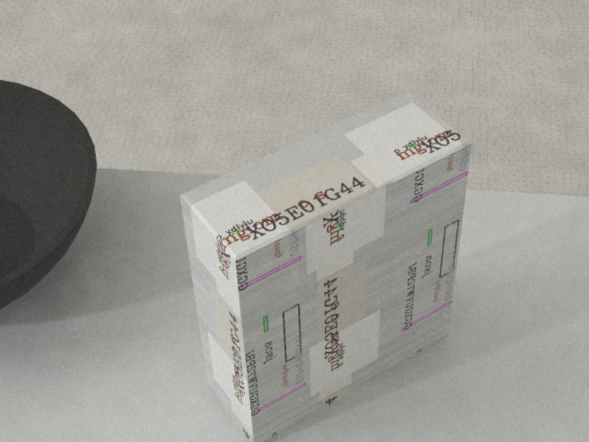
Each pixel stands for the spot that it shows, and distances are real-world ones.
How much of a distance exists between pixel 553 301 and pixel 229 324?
0.129 m

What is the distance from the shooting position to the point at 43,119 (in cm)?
38.9

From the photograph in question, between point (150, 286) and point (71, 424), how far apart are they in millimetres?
60

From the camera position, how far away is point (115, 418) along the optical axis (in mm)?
331

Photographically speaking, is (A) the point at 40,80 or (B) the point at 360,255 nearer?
(B) the point at 360,255

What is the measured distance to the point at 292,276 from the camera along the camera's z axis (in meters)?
0.277

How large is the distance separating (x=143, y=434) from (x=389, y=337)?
8.3 cm

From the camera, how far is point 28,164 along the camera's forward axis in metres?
0.395

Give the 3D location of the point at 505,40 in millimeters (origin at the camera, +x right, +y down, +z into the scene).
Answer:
(337, -287, 1666)

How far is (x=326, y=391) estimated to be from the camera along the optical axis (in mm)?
325

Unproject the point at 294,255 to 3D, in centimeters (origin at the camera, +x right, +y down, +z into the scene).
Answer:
(0.0, 0.9, 27.2)

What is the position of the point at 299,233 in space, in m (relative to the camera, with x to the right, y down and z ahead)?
(0.001, 0.003, 0.268)

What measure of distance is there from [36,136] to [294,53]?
129.0 centimetres

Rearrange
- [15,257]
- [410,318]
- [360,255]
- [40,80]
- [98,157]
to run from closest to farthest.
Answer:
[360,255] < [410,318] < [15,257] < [98,157] < [40,80]

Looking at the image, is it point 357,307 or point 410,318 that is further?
point 410,318

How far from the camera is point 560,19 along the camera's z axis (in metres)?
1.702

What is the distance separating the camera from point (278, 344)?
29.3cm

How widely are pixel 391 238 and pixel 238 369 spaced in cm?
5.7

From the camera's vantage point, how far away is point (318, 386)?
320 mm

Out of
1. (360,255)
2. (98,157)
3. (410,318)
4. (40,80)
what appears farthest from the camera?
(40,80)

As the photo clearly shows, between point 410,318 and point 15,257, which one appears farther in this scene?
point 15,257

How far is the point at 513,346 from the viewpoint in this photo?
0.346 metres
